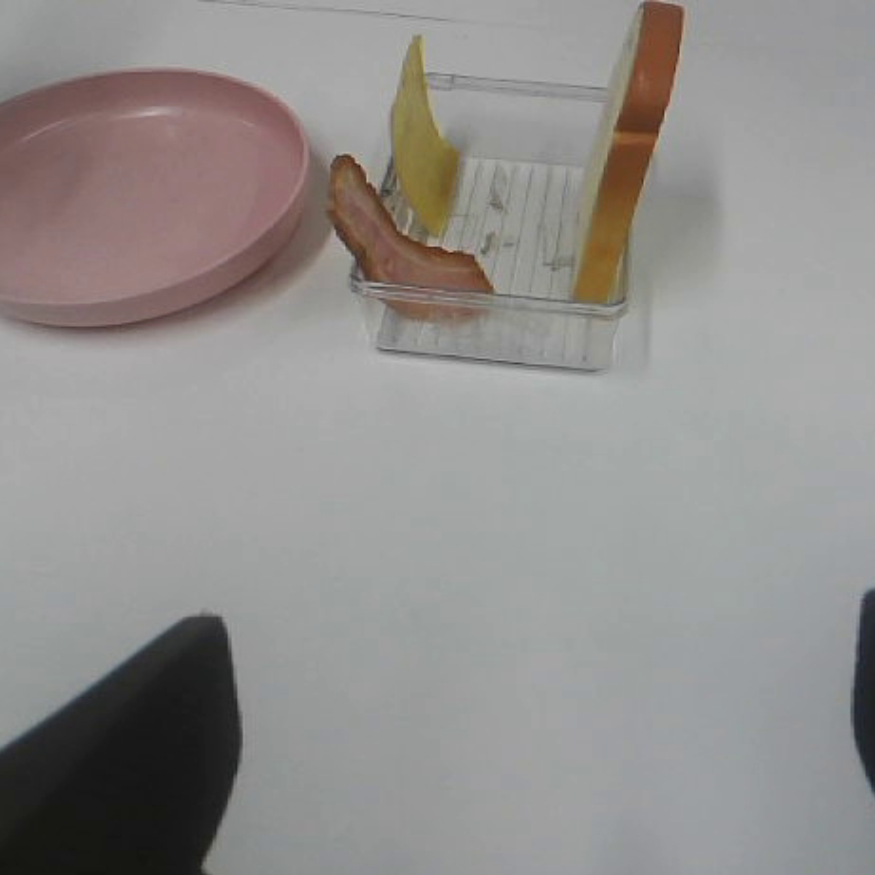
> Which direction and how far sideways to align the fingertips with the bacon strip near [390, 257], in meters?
left 0.06 m
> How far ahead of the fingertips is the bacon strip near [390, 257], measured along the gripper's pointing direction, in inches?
14 in
